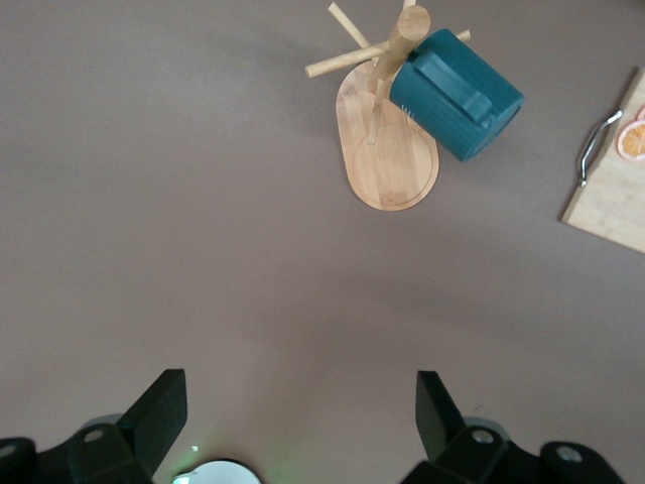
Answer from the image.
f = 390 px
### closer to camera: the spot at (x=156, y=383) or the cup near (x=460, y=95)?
The spot at (x=156, y=383) is the nearer one.

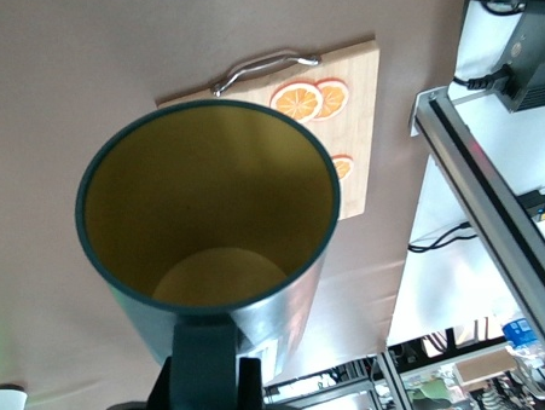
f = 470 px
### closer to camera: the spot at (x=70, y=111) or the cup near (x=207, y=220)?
The cup near (x=207, y=220) is the nearer one.

